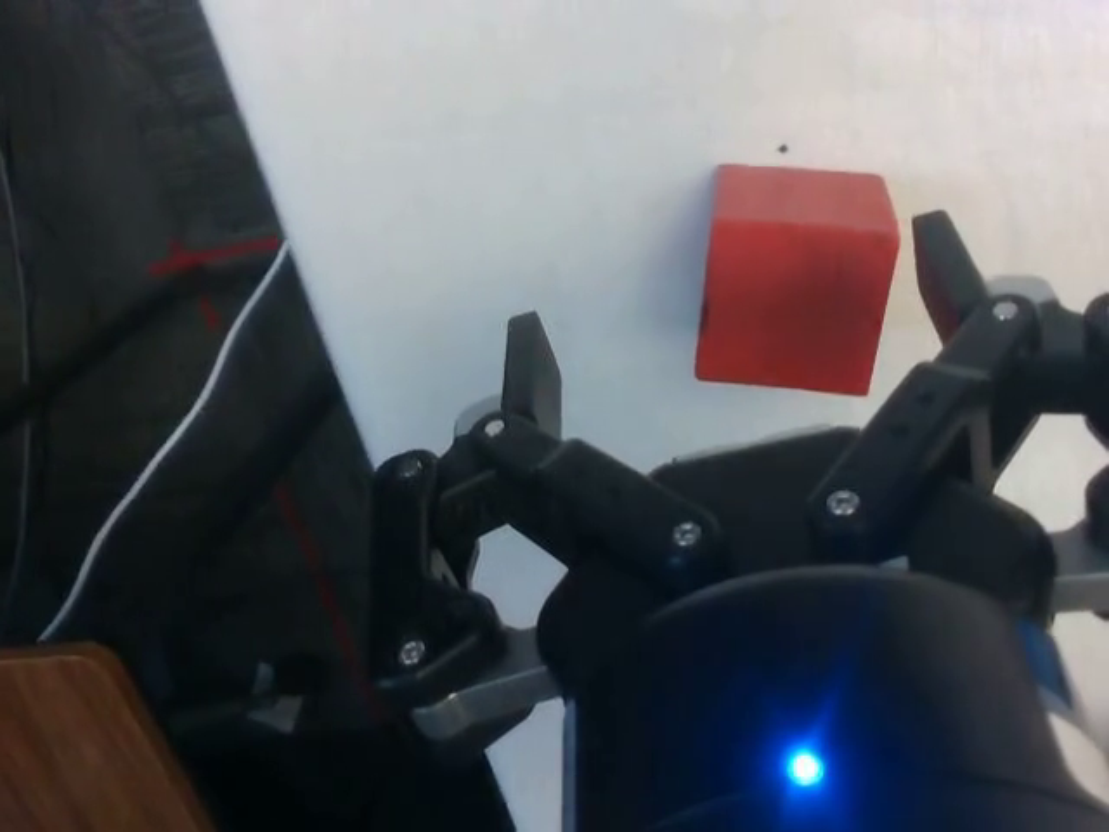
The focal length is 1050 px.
How wide is the red block where the fingers would close on it (cm)? Roughly is fine. Say it as you would aloud.
=> five centimetres
camera to the red block distance pls
Use cm. Roughly is fine. Say it as you would aloud.
=> twenty-eight centimetres
